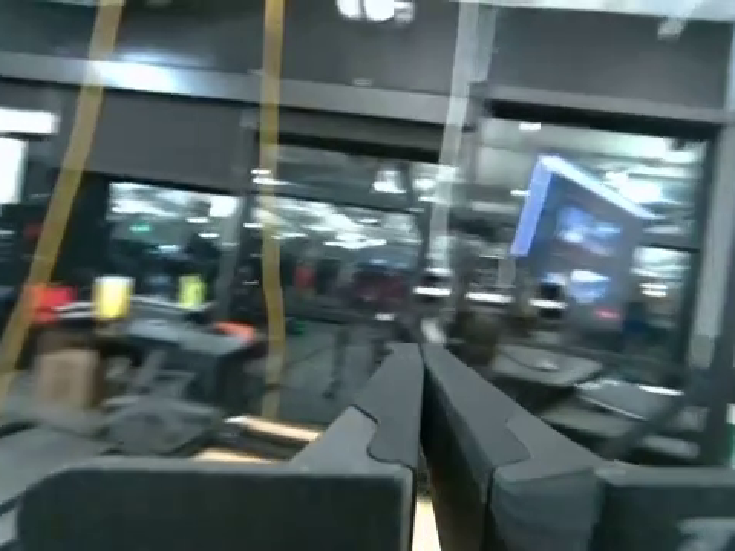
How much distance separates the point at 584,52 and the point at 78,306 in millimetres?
2738

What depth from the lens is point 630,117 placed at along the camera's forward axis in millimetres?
2362

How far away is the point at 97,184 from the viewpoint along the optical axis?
279.5 centimetres

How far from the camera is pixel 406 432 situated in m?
0.07

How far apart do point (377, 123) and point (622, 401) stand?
197.4 centimetres

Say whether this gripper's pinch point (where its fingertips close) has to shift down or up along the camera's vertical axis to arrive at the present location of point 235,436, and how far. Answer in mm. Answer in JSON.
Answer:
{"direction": "down", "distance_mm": 240}

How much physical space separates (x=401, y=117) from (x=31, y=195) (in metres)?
1.83

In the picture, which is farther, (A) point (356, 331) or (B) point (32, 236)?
(A) point (356, 331)

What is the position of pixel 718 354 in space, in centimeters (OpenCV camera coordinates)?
(48.3, 10.8, 66.8)

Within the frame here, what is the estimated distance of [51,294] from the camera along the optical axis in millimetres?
2230

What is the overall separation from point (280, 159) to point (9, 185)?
51.71 inches

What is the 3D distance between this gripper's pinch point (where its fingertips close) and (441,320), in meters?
0.54

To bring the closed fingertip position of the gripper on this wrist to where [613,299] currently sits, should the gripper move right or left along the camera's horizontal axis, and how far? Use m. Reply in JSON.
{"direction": "right", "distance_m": 0.603}

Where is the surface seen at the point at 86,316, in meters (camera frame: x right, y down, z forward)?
(-1.276, 0.185, 2.254)

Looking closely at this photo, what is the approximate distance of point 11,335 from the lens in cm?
205.6

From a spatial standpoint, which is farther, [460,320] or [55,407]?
[55,407]

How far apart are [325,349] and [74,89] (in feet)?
6.56

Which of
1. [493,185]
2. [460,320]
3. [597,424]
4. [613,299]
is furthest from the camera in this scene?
[493,185]

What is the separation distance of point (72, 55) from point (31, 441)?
2151mm

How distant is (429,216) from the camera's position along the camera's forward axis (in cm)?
269.6

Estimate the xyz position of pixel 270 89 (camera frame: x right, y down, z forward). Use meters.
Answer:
(-0.531, -1.019, 2.725)

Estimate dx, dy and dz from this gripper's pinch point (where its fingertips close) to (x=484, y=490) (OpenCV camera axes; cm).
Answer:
(0.3, 0.7, -4.8)

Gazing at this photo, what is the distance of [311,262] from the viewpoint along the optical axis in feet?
9.16

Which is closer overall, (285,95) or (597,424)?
(597,424)

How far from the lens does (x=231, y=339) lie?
206.5 cm

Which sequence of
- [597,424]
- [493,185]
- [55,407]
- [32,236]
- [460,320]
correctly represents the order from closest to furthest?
[460,320] → [597,424] → [32,236] → [493,185] → [55,407]

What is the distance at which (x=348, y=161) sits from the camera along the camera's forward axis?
2777 millimetres
